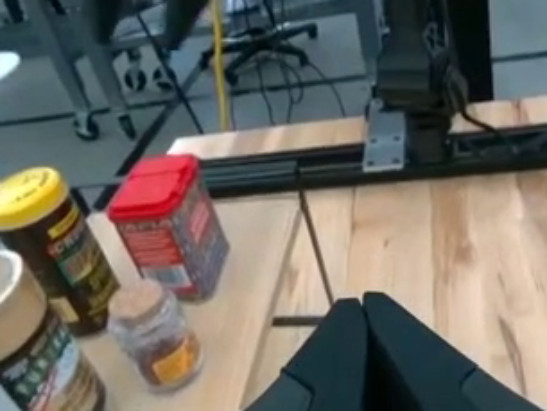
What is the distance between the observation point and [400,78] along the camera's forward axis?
614 mm

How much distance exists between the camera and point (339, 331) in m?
0.09

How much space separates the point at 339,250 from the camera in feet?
2.08

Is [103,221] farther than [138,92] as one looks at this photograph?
No

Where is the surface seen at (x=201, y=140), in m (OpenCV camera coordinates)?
(-0.111, -0.101, 0.933)

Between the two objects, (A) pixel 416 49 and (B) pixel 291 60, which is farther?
(B) pixel 291 60

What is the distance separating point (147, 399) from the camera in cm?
33.8

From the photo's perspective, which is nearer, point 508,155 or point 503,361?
point 503,361

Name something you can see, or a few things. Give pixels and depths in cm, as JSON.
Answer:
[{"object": "spices", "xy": [78, 280], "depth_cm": 37.3}]

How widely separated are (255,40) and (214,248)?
279.7cm

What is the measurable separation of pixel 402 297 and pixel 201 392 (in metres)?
0.28

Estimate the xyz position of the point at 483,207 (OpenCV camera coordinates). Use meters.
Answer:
(0.234, 0.002, 0.633)

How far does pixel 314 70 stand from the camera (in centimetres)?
290.4

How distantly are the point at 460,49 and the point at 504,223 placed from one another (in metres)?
0.54

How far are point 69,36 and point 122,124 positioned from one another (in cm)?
45.3

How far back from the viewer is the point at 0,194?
0.35 meters

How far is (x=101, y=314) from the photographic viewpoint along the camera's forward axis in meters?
0.39

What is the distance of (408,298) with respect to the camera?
0.55 m
